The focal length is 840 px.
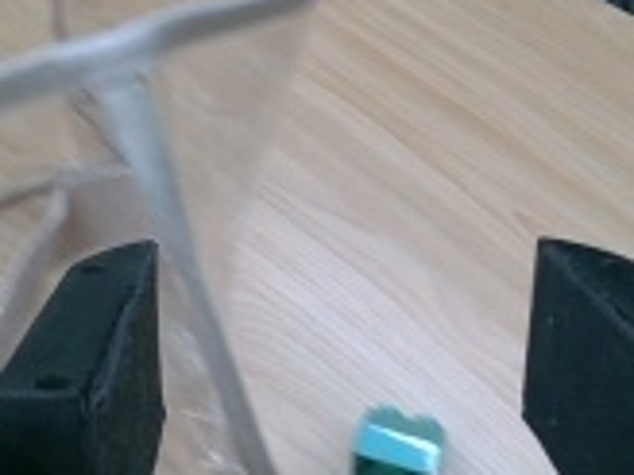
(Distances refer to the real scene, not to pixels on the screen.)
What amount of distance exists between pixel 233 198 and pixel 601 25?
10.37 inches

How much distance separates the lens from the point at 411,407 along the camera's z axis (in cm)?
36.0

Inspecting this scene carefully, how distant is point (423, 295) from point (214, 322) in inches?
7.36

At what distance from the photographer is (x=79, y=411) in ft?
0.23

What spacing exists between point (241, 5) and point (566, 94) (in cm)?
31.3

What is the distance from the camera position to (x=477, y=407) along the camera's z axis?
1.180ft

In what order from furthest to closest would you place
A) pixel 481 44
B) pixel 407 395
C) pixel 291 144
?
pixel 481 44, pixel 291 144, pixel 407 395

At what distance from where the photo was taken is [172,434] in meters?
0.35

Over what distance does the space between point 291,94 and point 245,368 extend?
184 mm

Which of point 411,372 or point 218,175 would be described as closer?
point 411,372

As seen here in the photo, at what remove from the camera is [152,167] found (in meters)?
0.20

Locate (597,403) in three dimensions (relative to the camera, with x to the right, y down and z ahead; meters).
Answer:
(0.029, 0.017, 0.087)

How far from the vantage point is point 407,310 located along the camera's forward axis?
0.39 metres

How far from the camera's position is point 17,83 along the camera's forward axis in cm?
19.0

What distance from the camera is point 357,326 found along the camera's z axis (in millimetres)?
385

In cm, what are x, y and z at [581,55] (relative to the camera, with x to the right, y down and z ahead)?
(15.7, -10.8, 50.9)

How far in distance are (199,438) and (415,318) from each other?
0.11 meters

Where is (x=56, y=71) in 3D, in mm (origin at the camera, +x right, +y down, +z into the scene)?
(-60, -38, 191)

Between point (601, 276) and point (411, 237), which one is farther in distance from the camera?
point (411, 237)

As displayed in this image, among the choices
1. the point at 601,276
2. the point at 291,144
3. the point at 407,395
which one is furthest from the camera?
the point at 291,144

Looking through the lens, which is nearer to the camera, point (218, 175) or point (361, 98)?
point (218, 175)

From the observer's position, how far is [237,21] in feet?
0.72

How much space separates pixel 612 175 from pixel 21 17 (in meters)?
0.38
